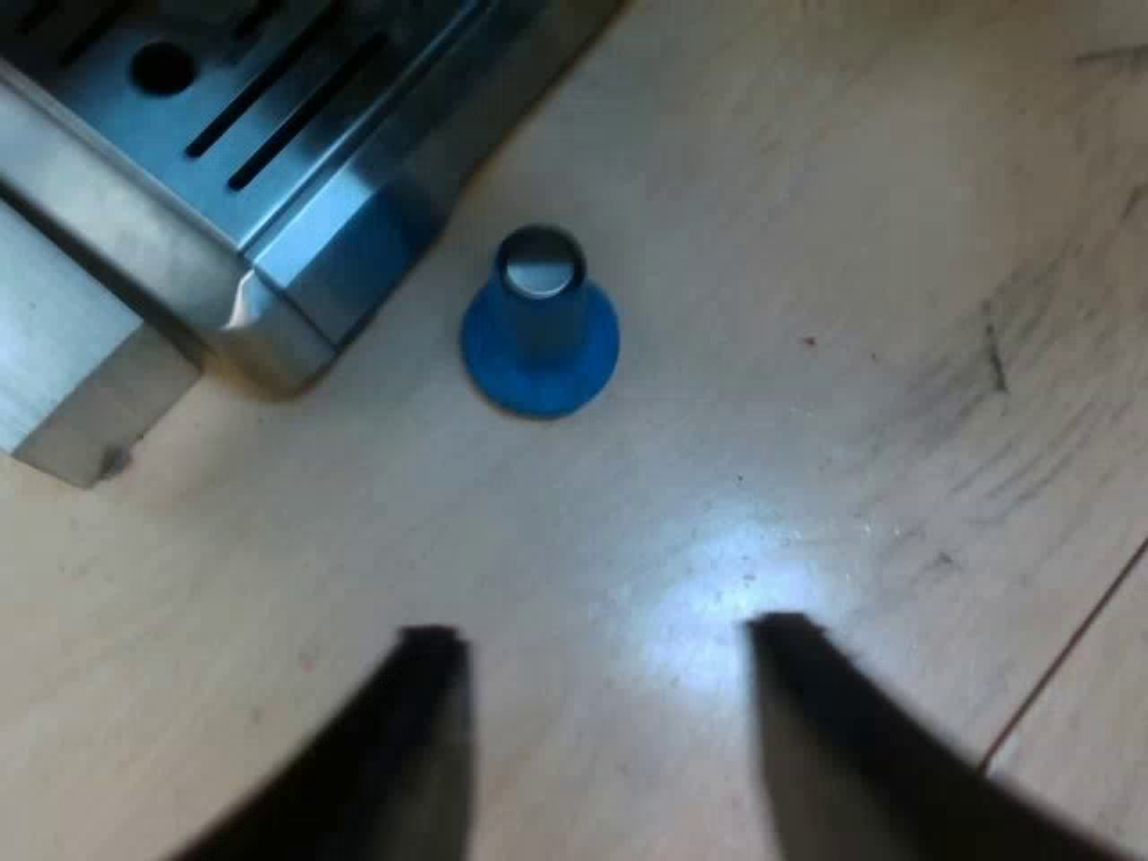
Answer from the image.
The blue tamper at (x=539, y=327): how wide? 49 mm, roughly.
